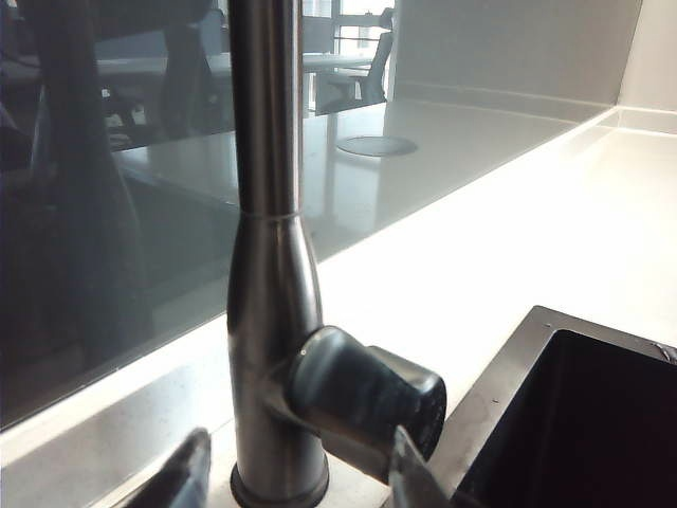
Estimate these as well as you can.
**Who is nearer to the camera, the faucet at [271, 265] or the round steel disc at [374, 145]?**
the faucet

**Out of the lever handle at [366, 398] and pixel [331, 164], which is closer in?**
the lever handle at [366, 398]

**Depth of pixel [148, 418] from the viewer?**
23.4 centimeters

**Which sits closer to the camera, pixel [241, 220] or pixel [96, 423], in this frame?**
pixel [241, 220]

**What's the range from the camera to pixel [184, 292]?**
26.2 centimeters

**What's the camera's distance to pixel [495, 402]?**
28.7 centimeters

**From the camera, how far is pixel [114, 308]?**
22.9 centimeters

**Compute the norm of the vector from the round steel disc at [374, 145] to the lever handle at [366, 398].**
26.3 centimeters

